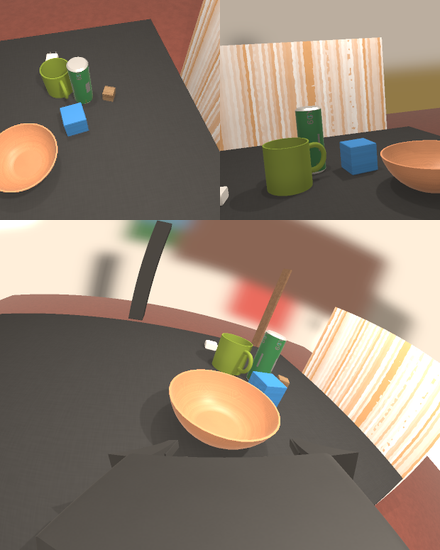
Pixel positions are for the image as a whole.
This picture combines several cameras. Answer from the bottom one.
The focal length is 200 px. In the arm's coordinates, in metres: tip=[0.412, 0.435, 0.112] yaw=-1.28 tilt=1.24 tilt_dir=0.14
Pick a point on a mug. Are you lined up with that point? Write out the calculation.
Mug: pixel (232, 355)
Spot straight below the gripper: (201, 506)
Error right in the picture ≈ 0.002 m
Error up in the picture ≈ 0.343 m
Picture right, in the arm's axes = (cos(yaw), sin(yaw)) = (cos(-1.28), sin(-1.28)) = (0.287, -0.958)
Picture up, in the arm's axes = (-sin(yaw), cos(yaw)) = (0.958, 0.287)
Move = error right · picture right + error up · picture up = 0.002 · (0.287, -0.958) + 0.343 · (0.958, 0.287) = (0.329, 0.097) m
Target = tip + move = (0.412, 0.435) + (0.329, 0.097) = (0.741, 0.532) m
Distance to move = √(0.329² + 0.097²) = 0.343 m
Lined up (within 0.02 m)? 0.343 ≥ 0.02, so no
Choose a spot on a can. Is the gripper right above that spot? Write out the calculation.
Can: pixel (267, 352)
Spot straight below the gripper: (201, 506)
Error right in the picture ≈ 0.074 m
Error up in the picture ≈ 0.333 m
Picture right, in the arm's axes = (cos(yaw), sin(yaw)) = (cos(-1.28), sin(-1.28)) = (0.287, -0.958)
Picture up, in the arm's axes = (-sin(yaw), cos(yaw)) = (0.958, 0.287)
Move = error right · picture right + error up · picture up = 0.074 · (0.287, -0.958) + 0.333 · (0.958, 0.287) = (0.340, 0.025) m
Target = tip + move = (0.412, 0.435) + (0.340, 0.025) = (0.752, 0.460) m
Distance to move = √(0.340² + 0.025²) = 0.341 m
Lined up (within 0.02 m)? 0.341 ≥ 0.02, so no
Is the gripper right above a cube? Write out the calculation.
Cube: pixel (268, 385)
Spot straight below the gripper: (201, 506)
Error right in the picture ≈ 0.076 m
Error up in the picture ≈ 0.228 m
Picture right, in the arm's axes = (cos(yaw), sin(yaw)) = (cos(-1.28), sin(-1.28)) = (0.287, -0.958)
Picture up, in the arm's axes = (-sin(yaw), cos(yaw)) = (0.958, 0.287)
Move = error right · picture right + error up · picture up = 0.076 · (0.287, -0.958) + 0.228 · (0.958, 0.287) = (0.240, -0.007) m
Target = tip + move = (0.412, 0.435) + (0.240, -0.007) = (0.652, 0.428) m
Distance to move = √(0.240² + (-0.007)²) = 0.240 m
Lined up (within 0.02 m)? 0.240 ≥ 0.02, so no
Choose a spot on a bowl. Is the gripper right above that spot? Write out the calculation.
Bowl: pixel (223, 409)
Spot straight below the gripper: (201, 506)
Error right in the picture ≈ 0.009 m
Error up in the picture ≈ 0.179 m
Picture right, in the arm's axes = (cos(yaw), sin(yaw)) = (cos(-1.28), sin(-1.28)) = (0.287, -0.958)
Picture up, in the arm's axes = (-sin(yaw), cos(yaw)) = (0.958, 0.287)
Move = error right · picture right + error up · picture up = 0.009 · (0.287, -0.958) + 0.179 · (0.958, 0.287) = (0.174, 0.043) m
Target = tip + move = (0.412, 0.435) + (0.174, 0.043) = (0.586, 0.478) m
Distance to move = √(0.174² + 0.043²) = 0.179 m
Lined up (within 0.02 m)? 0.179 ≥ 0.02, so no
